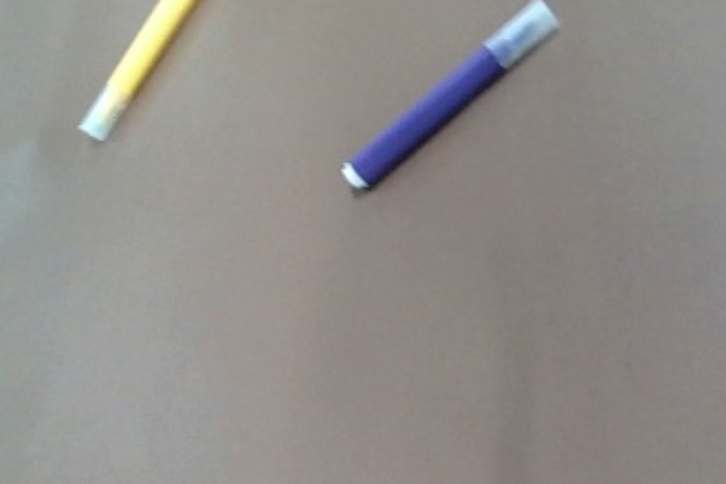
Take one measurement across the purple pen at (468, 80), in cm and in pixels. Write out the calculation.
Physical size ≈ 13.2 cm
Edge pixels: (350, 184), (549, 10)
Size in the image = √((549 - 350)² + (184 - 10)²) = 264 px
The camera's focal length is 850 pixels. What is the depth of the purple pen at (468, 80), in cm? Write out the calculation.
Depth = focal length × physical size / size in the image = 850 × 13.2 / 264 = 42.5 cm
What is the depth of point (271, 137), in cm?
48.8
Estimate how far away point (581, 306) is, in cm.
36.6
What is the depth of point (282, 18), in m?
0.522
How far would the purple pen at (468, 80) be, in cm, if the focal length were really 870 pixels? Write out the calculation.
Depth = focal length × physical size / size in the image = 870 × 13.2 / 264 = 43.5 cm
